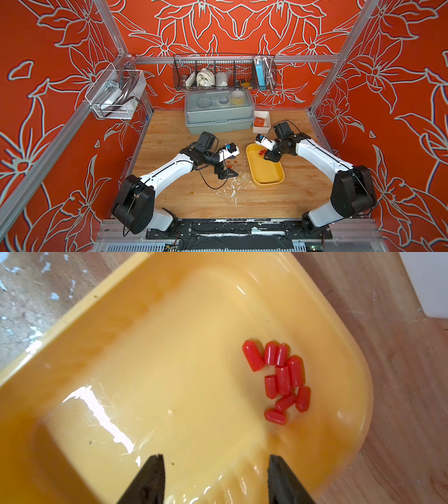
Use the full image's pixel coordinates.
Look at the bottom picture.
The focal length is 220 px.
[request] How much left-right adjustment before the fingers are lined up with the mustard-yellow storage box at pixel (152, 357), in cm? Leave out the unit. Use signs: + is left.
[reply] +5.8
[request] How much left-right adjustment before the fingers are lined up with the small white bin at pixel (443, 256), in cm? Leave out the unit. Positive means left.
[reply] -16.9
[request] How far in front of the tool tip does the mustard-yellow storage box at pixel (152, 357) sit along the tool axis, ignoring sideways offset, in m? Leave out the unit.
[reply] 0.095
